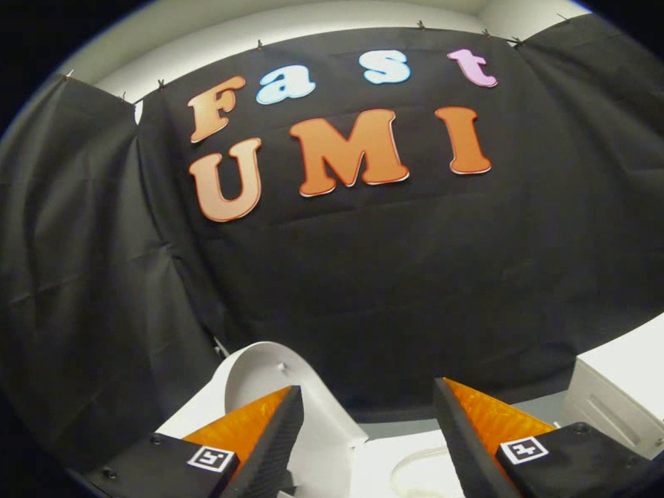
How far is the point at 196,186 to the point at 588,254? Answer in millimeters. 1746 millimeters
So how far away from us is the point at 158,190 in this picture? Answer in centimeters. 106.7 centimeters
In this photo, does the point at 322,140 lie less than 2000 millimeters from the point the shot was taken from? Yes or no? Yes
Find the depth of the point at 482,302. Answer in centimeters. 90.5 centimeters
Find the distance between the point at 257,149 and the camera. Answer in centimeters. 102.0 centimeters
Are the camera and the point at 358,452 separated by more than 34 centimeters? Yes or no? Yes
